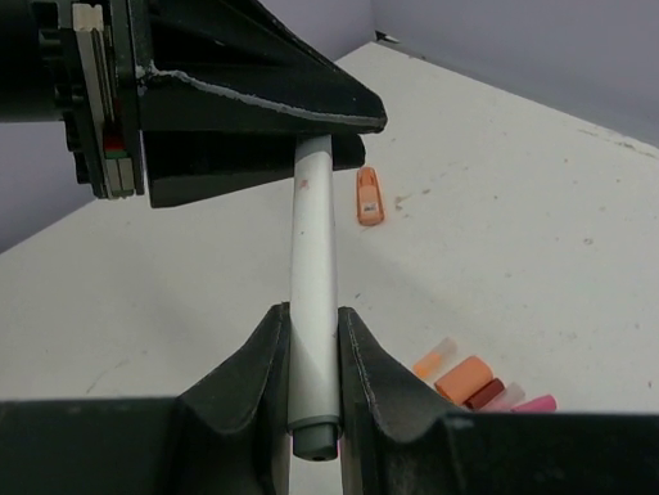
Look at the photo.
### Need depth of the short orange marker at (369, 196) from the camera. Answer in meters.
0.532 m

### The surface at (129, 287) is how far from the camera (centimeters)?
51.8 cm

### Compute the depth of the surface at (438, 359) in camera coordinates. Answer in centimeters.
40.0 cm

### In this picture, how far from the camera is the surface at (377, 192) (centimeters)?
53.5 cm

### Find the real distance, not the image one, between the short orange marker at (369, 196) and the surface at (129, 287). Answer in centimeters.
26.7 cm

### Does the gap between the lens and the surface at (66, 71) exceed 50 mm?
yep

